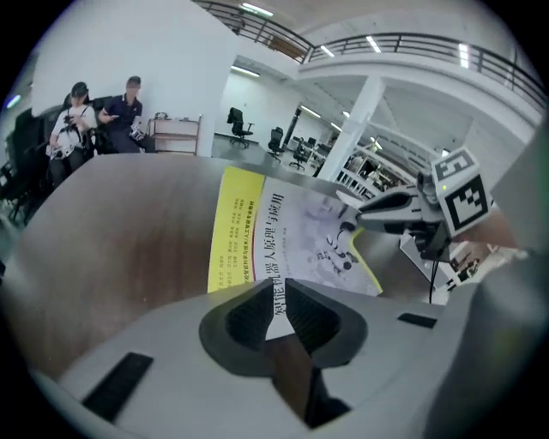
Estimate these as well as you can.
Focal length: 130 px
How much distance lies between the point at <258, 168> and the point at <164, 171>, point to point? Report lengths in m. -> 0.30 m
Find the distance between the point at <211, 135> and the point at <319, 103>. Report lengths in m. -> 4.98 m
Tell me if the point at <242, 123> is beyond 8 m from the camera. Return a boolean. -> false
